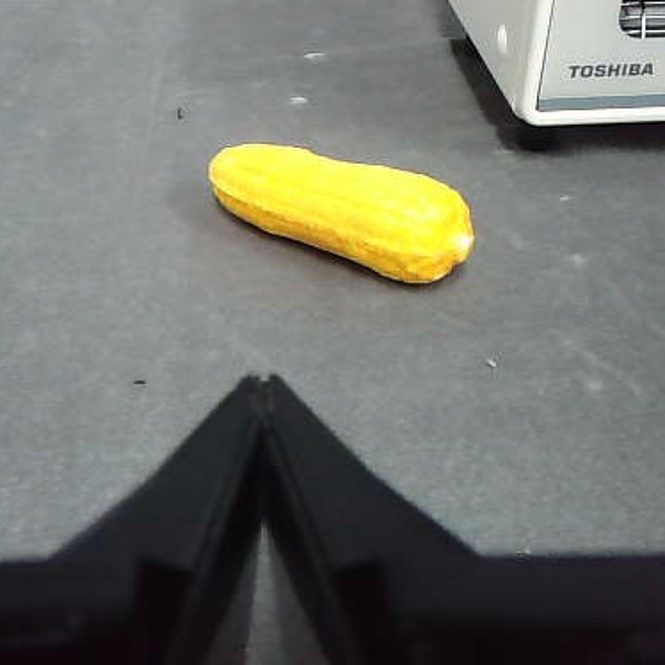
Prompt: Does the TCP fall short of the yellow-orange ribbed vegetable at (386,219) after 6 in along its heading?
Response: yep

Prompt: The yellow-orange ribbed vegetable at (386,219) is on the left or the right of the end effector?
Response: right

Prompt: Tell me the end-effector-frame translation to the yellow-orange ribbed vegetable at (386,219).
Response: right: 2.0 in, then down: 1.5 in, then forward: 8.1 in

